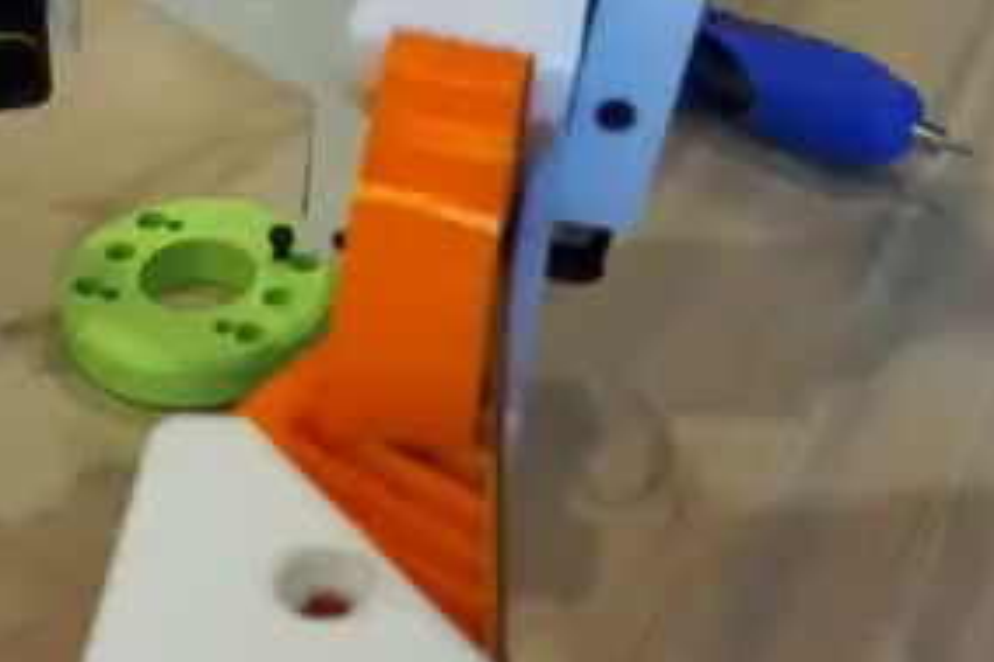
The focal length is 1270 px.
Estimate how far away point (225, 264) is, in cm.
43.4
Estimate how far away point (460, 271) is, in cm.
15.0
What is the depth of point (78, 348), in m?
0.395
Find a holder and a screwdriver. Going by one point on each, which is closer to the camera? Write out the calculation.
Holder: pixel (120, 334), depth ~ 39.1 cm
Screwdriver: pixel (810, 85), depth ~ 51.5 cm
Depths: 39.1 < 51.5
Answer: holder
